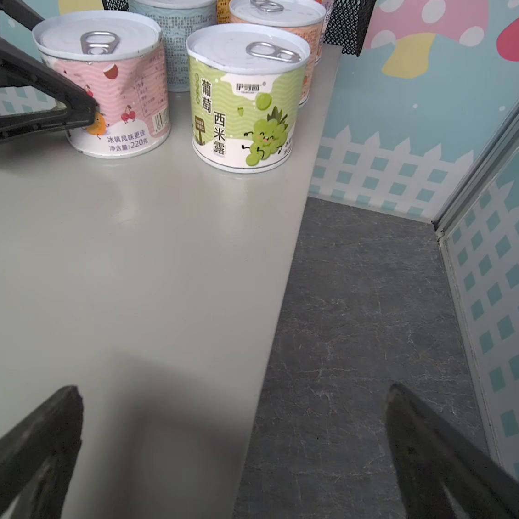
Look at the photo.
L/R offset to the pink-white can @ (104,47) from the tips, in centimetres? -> Probably 7.2 centimetres left.
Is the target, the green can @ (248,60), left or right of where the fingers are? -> Hmm, right.
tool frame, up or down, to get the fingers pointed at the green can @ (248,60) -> In the gripper's own frame, the vertical direction toward the green can @ (248,60) is up.
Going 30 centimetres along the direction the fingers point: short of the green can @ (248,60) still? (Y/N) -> N
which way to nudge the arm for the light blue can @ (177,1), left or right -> Left, I think.
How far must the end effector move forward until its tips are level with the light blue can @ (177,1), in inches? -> Looks like 9.1 inches.
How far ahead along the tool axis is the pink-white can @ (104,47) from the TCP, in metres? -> 0.144 metres.
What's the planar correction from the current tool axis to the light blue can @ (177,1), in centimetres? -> Move the gripper 4.0 centimetres left and 13.0 centimetres up.
